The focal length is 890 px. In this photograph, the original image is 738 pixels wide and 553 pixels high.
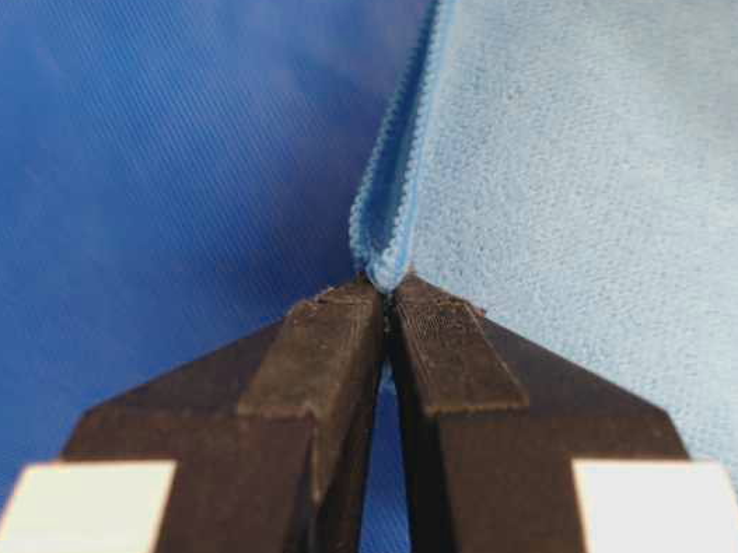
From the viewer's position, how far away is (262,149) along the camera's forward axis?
21.1cm

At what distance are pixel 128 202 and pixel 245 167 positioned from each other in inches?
1.14

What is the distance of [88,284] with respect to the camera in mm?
204

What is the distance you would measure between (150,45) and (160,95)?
0.015m

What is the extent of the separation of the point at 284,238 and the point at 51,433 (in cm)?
6.6

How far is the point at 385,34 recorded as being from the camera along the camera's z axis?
8.56 inches

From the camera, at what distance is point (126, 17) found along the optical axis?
0.228 m

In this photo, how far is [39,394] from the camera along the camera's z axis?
0.643 feet

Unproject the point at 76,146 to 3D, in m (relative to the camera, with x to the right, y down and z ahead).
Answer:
(-0.071, -0.032, 0.217)

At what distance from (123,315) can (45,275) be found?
2.3cm

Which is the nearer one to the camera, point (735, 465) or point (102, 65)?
point (735, 465)

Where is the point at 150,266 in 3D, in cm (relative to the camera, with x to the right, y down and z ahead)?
(-5.0, -0.2, 20.4)

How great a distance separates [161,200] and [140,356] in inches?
1.48

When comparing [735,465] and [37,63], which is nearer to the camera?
[735,465]

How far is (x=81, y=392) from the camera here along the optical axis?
19.5 cm

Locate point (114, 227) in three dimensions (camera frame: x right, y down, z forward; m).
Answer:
(-0.059, -0.011, 0.208)

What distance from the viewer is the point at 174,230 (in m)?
0.206

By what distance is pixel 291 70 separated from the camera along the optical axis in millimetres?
217

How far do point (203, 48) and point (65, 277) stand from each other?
6.6cm

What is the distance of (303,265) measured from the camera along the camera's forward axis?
0.199m
